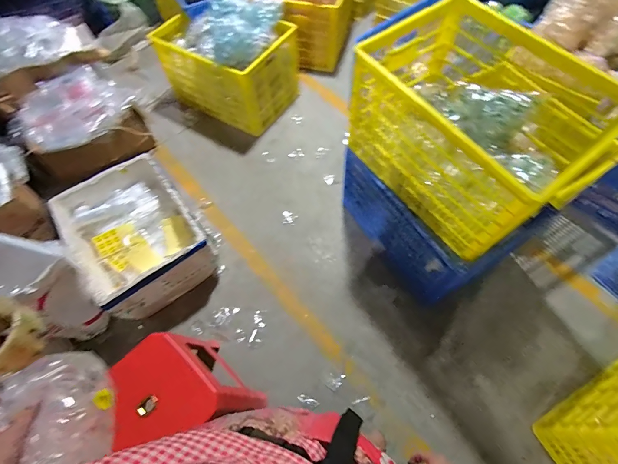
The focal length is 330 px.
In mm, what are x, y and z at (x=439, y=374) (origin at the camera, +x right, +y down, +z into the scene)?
(484, 526, 1217)

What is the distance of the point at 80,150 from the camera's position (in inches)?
55.98

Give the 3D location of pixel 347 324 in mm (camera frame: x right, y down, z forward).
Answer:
(154, 365, 1303)

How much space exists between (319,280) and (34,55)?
1.59 metres

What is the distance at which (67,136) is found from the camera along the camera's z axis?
138.8 cm

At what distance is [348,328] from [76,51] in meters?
1.72

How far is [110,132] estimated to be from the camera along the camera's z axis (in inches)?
56.33

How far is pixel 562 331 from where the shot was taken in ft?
4.17

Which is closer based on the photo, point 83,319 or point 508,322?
point 83,319

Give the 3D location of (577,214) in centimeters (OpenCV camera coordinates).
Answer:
(118.2, -7.5, 144.6)

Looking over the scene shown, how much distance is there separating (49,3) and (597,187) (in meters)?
2.84

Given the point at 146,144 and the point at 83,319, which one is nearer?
the point at 83,319

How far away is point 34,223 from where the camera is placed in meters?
1.18

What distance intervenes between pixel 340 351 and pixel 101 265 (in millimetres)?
965

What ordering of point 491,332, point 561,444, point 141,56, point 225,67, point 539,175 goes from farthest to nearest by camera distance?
1. point 141,56
2. point 225,67
3. point 491,332
4. point 561,444
5. point 539,175

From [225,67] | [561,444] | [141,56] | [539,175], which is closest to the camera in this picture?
[539,175]

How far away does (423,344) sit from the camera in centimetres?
128.5

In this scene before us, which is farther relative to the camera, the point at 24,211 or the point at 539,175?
the point at 24,211

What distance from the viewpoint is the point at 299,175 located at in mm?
1660

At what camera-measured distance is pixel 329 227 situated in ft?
5.01

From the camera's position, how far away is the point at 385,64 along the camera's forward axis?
42.73 inches

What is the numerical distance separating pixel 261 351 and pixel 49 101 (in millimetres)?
1429

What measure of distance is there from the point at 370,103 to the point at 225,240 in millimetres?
859
